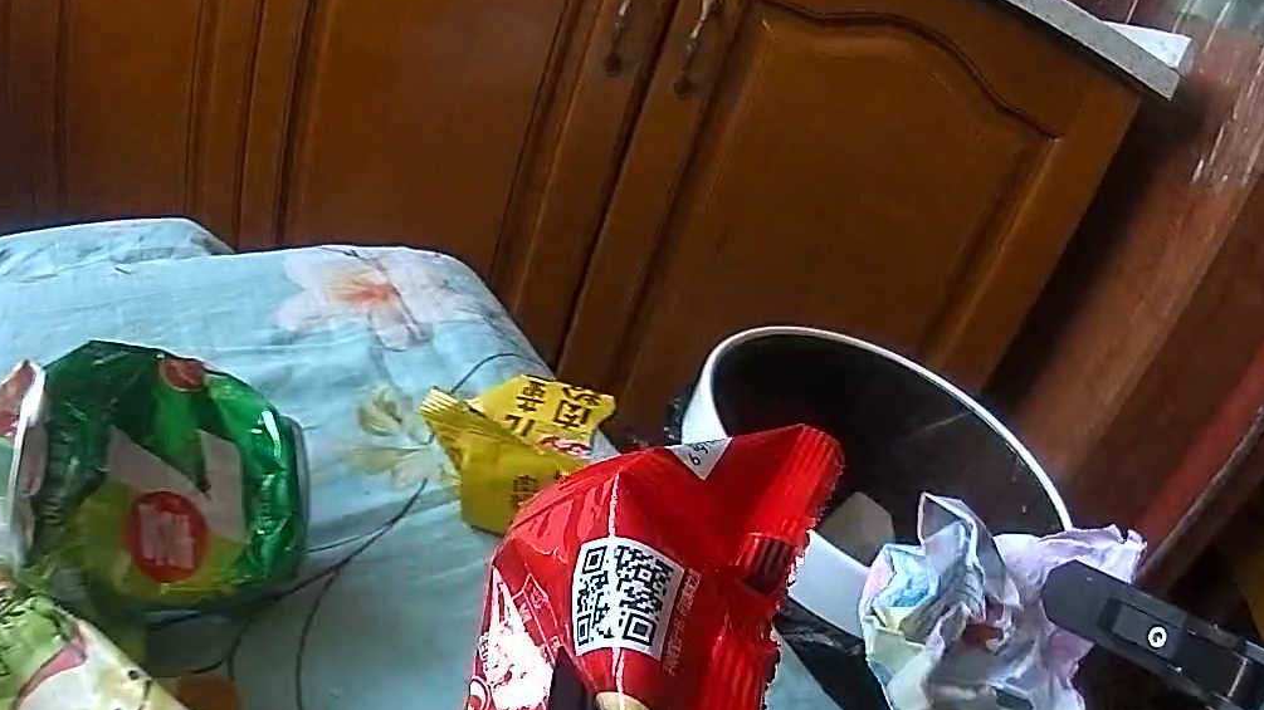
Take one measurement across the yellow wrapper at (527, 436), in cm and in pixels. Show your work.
Physical size ~ 6.6 cm
Edge pixels: (452, 467), (613, 401)
Size in the image = sqrt((613 - 452)**2 + (467 - 401)**2) = 174 px
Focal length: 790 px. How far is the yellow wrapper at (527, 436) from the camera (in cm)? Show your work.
Distance from the camera = focal length * physical size / size in the image = 790 * 6.6 / 174 = 30.0 cm
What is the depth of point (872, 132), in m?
0.664
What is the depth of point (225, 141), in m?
0.788
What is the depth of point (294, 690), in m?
0.206
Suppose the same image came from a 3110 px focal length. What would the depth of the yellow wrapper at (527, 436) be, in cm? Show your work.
Distance from the camera = focal length * physical size / size in the image = 3110 * 6.6 / 174 = 118.0 cm
